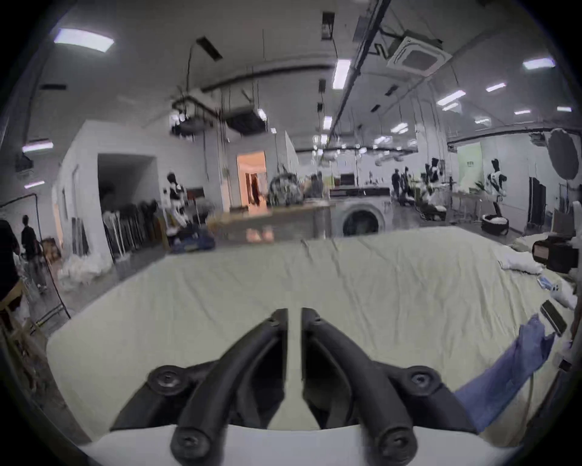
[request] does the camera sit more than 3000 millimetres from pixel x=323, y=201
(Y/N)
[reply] N
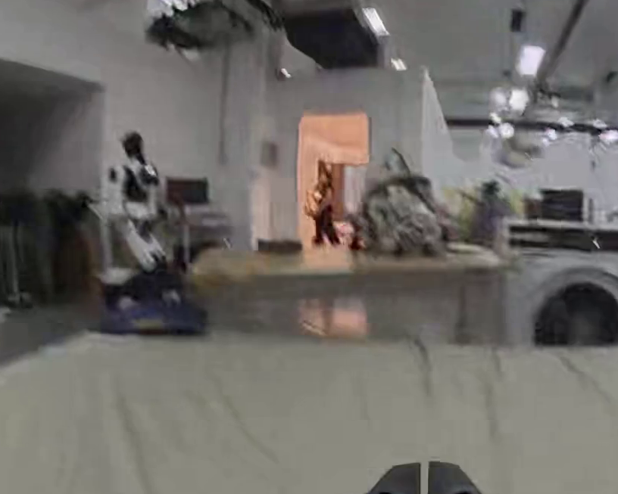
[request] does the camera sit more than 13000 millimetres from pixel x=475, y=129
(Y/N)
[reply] N
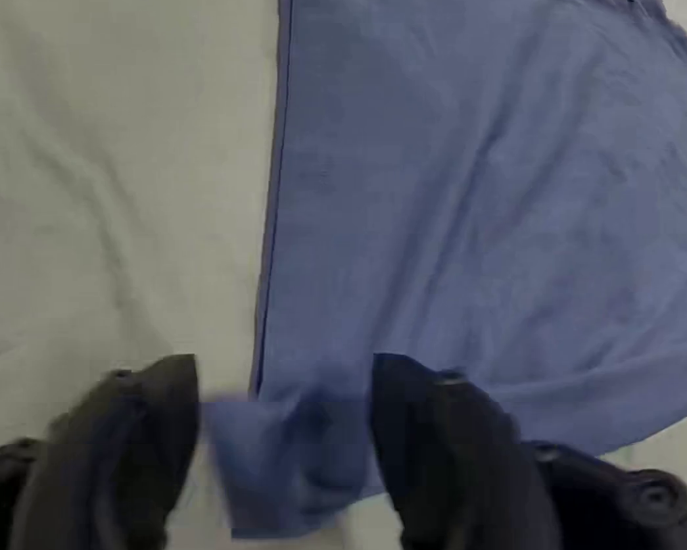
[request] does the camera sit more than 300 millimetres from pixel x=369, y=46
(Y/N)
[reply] N
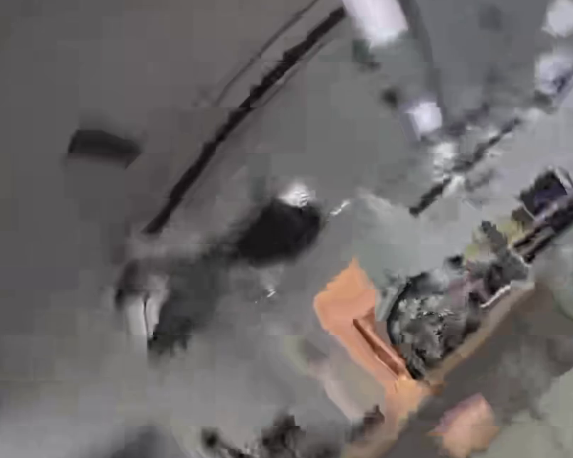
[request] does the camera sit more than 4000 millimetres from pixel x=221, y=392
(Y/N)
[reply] Y
